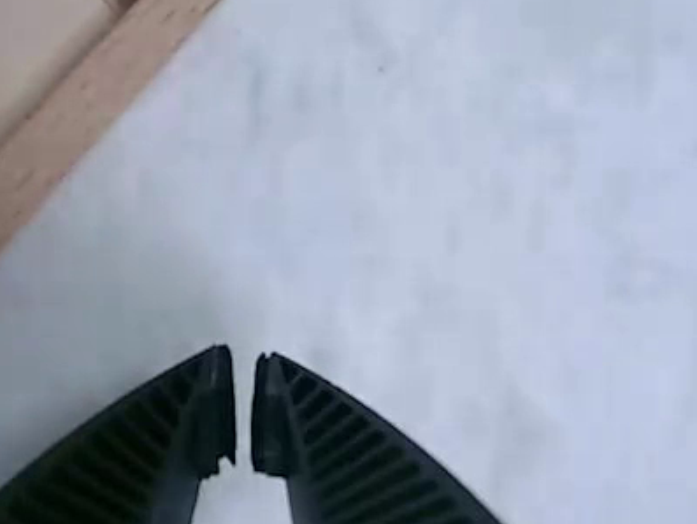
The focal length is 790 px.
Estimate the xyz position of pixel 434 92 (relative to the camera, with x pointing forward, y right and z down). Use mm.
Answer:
(147, 16, -31)

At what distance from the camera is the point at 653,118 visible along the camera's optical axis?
0.16 metres

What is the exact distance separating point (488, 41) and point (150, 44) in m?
0.06

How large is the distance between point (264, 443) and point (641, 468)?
0.08 m

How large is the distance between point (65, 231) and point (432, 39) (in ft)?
0.24

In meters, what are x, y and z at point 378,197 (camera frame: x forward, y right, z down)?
(0.144, 0.005, -0.012)

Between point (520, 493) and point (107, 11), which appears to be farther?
point (520, 493)

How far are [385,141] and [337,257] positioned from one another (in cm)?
2.3

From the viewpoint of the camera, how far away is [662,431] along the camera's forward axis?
0.16 metres

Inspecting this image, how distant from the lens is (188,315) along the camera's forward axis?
135 mm

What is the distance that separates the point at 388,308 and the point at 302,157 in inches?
1.24

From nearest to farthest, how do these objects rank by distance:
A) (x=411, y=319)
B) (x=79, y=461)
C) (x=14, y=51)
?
(x=79, y=461)
(x=14, y=51)
(x=411, y=319)

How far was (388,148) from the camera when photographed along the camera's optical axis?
0.14 m

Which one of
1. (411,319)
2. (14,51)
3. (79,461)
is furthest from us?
(411,319)

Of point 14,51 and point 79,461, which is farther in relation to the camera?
point 14,51

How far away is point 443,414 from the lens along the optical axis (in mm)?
147

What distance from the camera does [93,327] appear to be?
0.13 meters

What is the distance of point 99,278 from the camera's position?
0.429ft

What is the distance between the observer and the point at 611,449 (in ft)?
0.52

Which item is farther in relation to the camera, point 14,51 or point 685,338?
point 685,338

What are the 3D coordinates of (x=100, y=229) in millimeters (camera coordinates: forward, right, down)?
(131, -42, -5)

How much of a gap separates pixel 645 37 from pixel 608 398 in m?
0.07

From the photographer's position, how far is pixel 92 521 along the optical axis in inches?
3.51
